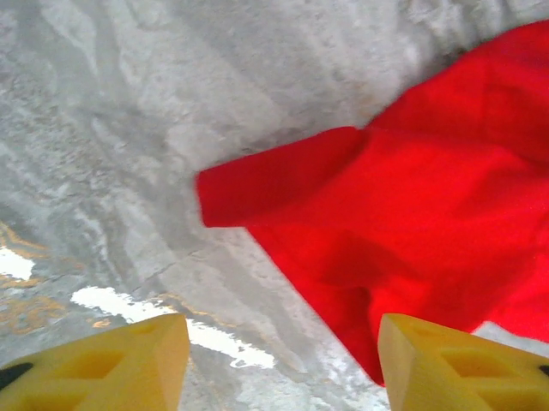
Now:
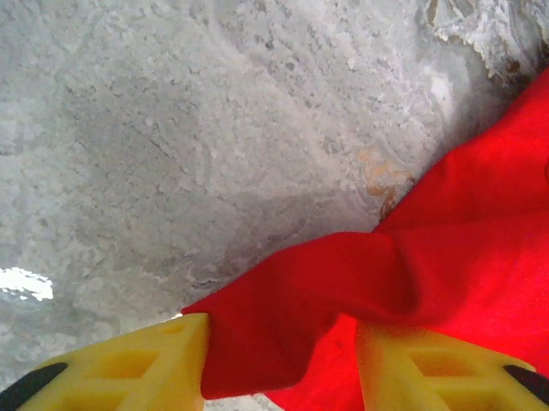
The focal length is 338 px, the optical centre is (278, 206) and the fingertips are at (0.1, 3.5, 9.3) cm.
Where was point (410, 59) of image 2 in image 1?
[393, 30]
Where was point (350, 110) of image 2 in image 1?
[352, 55]
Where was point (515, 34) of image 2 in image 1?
[462, 29]
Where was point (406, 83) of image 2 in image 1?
[389, 45]
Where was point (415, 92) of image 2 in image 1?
[395, 52]
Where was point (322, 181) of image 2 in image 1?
[330, 98]
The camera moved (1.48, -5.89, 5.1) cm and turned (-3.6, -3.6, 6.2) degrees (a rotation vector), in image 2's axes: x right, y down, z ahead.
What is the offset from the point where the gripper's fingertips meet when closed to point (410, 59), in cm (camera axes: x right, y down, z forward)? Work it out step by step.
Same point in image 1: (393, 30)
Lens distortion: small
Corrected for the turn = (393, 30) rotated by (3.6, 3.6, -6.2) degrees = (400, -16)
Parallax in y = -16 - 59 = -75 px
Pixels from centre = -16 - 206 = -222 px
Depth = (focal length × move down - pixels from centre × move ahead) / parallax = (338 × (-5.89) - (-222) × 5.1) / (-75) = (-1990.82 - (-1132.2)) / (-75) = -858.62 / (-75) = 11.4 cm
Right of the camera = (x - centre x) × depth / focal length = (410 - 278) × 11.4 / 338 = 4.5 cm
Down from the camera = (y - centre y) × depth / focal length = (59 - 206) × 11.4 / 338 = -5.0 cm
From the fingertips = (right, down, depth) - fingertips = (4.5, -5.0, 11.4) - (0.1, 3.5, 9.3) = (4.4, -8.5, 2.1) cm
If I closed now, would that point be between the fingertips? no
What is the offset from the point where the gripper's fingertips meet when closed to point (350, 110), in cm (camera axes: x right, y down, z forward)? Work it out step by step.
Same point in image 1: (352, 55)
Lens distortion: small
Corrected for the turn = (352, 55) rotated by (3.6, 3.6, -6.2) degrees = (358, 18)
Parallax in y = 18 - 110 = -92 px
Pixels from centre = 18 - 206 = -188 px
Depth = (focal length × move down - pixels from centre × move ahead) / parallax = (338 × (-5.89) - (-188) × 5.1) / (-92) = (-1990.82 - (-958.8)) / (-92) = -1032.02 / (-92) = 11.2 cm
Right of the camera = (x - centre x) × depth / focal length = (350 - 278) × 11.2 / 338 = 2.4 cm
Down from the camera = (y - centre y) × depth / focal length = (110 - 206) × 11.2 / 338 = -3.2 cm
From the fingertips = (right, down, depth) - fingertips = (2.4, -3.2, 11.2) - (0.1, 3.5, 9.3) = (2.3, -6.7, 1.9) cm
If I closed now, would that point be between the fingertips? no
